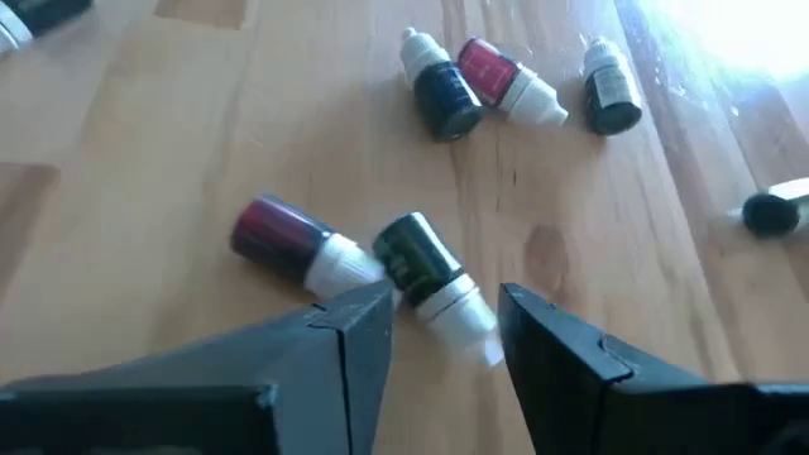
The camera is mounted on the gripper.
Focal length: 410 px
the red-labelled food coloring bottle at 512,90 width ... 1.7 centimetres.
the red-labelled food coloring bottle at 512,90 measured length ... 4.8 centimetres.
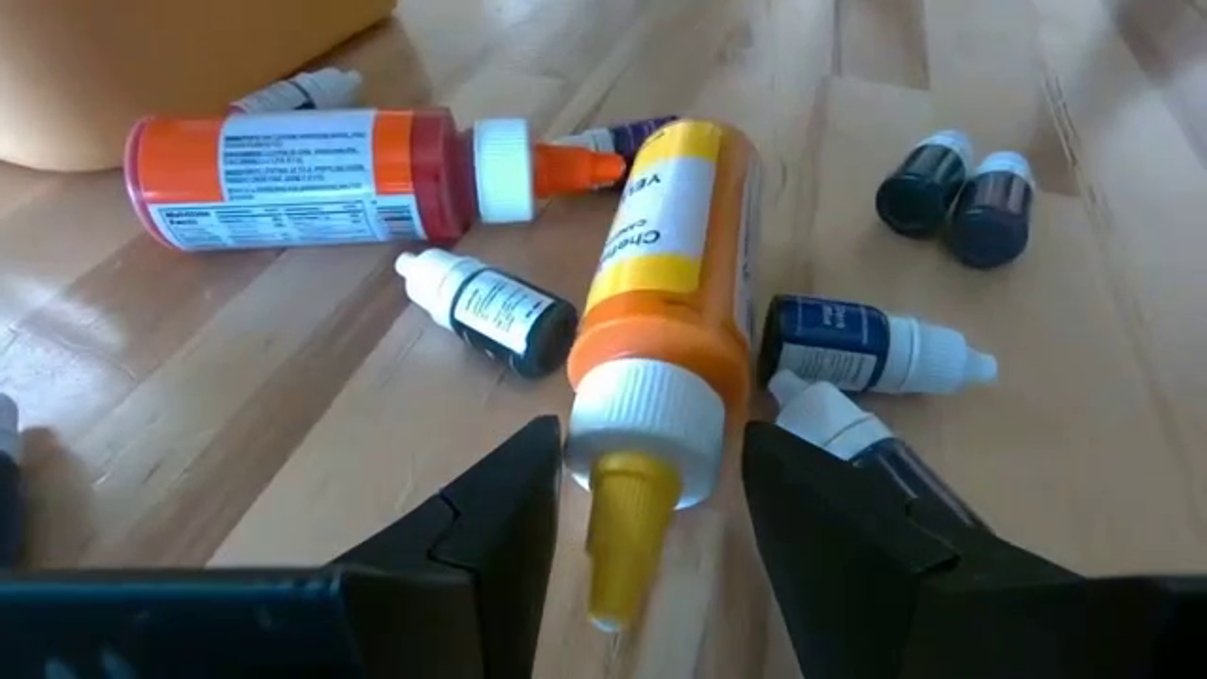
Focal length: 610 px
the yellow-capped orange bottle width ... 3.3 centimetres.
